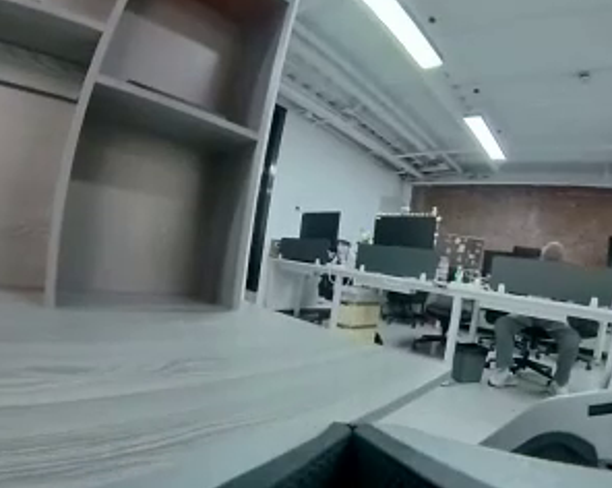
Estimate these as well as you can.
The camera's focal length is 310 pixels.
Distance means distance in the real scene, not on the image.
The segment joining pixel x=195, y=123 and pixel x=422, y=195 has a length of 206 in.
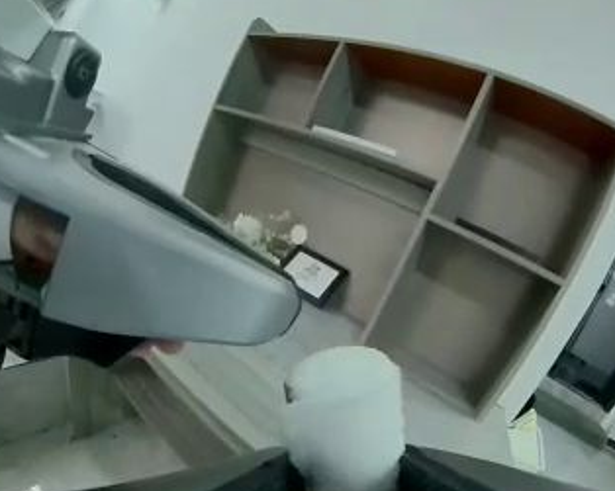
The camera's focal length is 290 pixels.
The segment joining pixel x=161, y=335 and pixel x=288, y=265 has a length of 26 in.
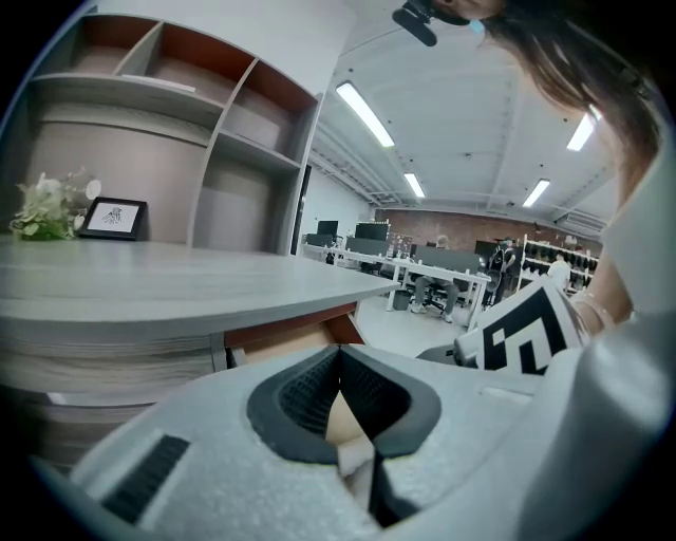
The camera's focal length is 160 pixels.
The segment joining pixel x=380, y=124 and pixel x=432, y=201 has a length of 141 in.
